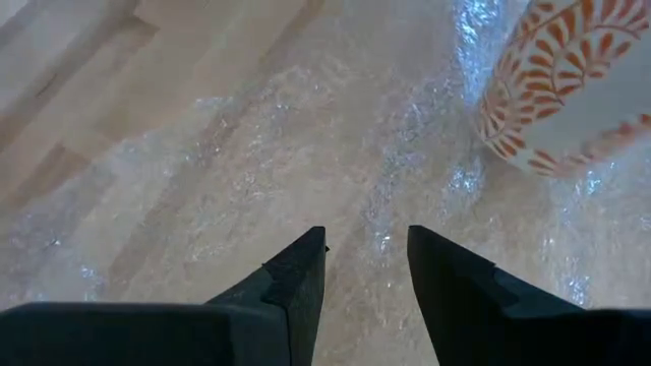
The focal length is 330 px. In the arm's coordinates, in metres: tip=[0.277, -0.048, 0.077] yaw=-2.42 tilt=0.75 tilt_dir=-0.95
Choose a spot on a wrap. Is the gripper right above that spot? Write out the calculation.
Wrap: pixel (255, 173)
Where the gripper would land: (333, 275)
Error right in the picture ~ -0.048 m
Error up in the picture ~ 0.059 m
Picture right, in the arm's axes = (cos(yaw), sin(yaw)) = (cos(-2.42), sin(-2.42)) = (-0.751, -0.661)
Picture up, in the arm's axes = (-sin(yaw), cos(yaw)) = (0.661, -0.751)
Move = error right * picture right + error up * picture up = -0.048 * (-0.751, -0.661) + 0.059 * (0.661, -0.751) = (0.075, -0.013) m
Target = tip + move = (0.277, -0.048) + (0.075, -0.013) = (0.352, -0.061) m
Distance to move = sqrt(0.075**2 + (-0.013)**2) = 0.076 m
Lined up (within 0.02 m)? 0.076 >= 0.02, so no
